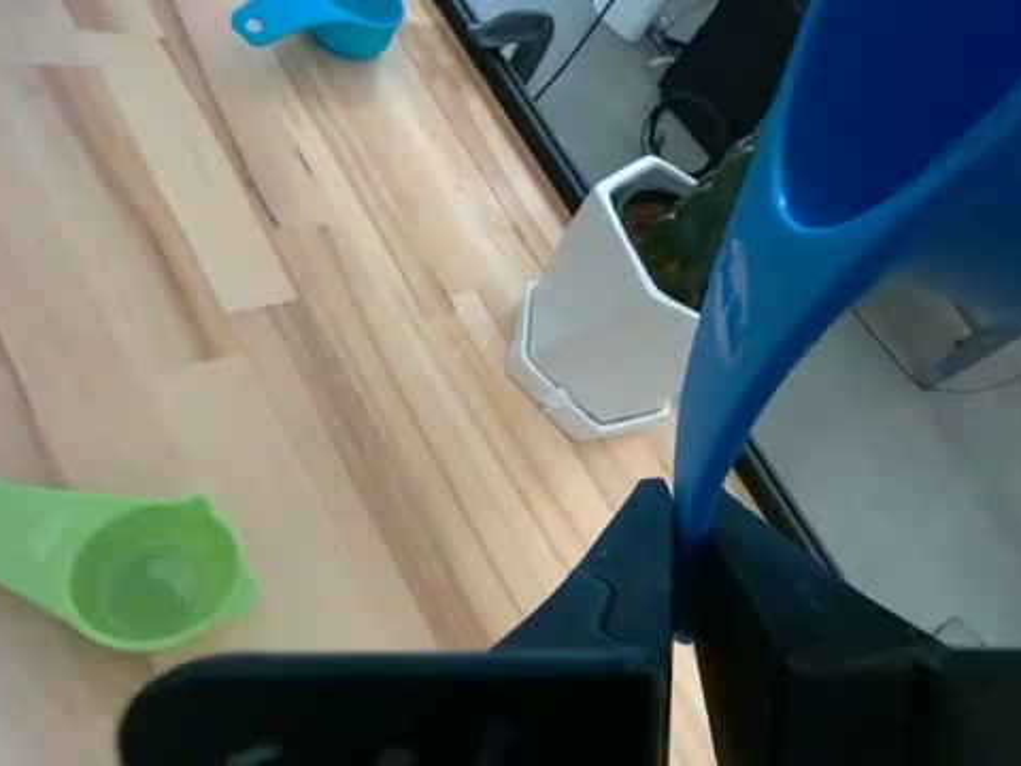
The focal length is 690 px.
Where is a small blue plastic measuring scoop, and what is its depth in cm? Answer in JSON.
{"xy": [347, 39], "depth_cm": 50.9}
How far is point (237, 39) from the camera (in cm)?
47.5
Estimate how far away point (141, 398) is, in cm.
33.0
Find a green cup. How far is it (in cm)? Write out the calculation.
Location: (124, 562)
Edge pixels: (89, 638), (102, 496)
Span in pixels = √((102 - 89)² + (638 - 496)²) = 143 px
True span ≈ 5.6 cm
Distance = focal length · true span / span in pixels = 690 · 5.6 / 143 = 27.0 cm
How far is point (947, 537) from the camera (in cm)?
230.4
